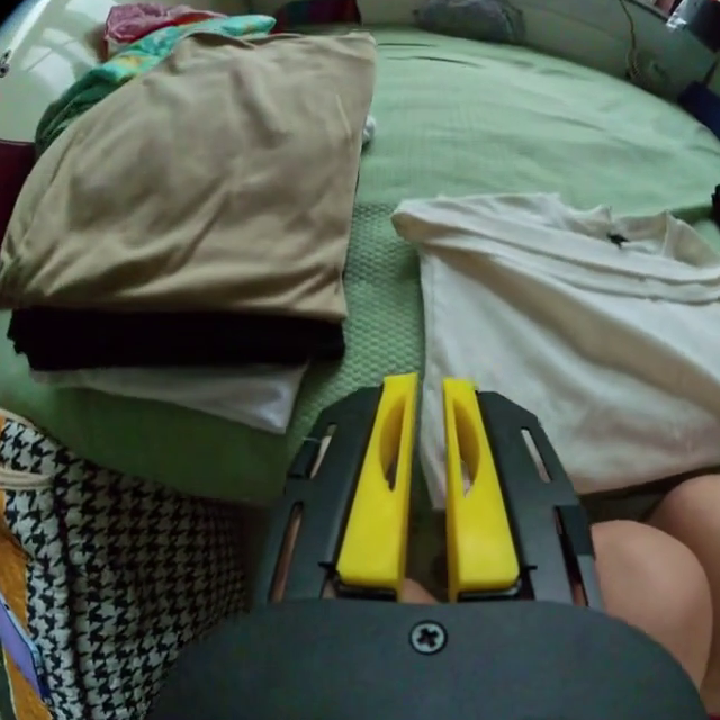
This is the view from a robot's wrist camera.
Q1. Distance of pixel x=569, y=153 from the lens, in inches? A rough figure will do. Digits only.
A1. 14

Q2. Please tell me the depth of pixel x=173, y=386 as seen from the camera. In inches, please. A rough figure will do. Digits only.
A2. 9

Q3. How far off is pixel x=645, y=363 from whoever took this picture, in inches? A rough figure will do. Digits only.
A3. 8

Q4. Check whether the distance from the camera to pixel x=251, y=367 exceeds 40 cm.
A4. No

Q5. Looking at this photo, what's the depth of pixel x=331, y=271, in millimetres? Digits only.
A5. 241

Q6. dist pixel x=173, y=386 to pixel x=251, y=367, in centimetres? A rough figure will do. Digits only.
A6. 7

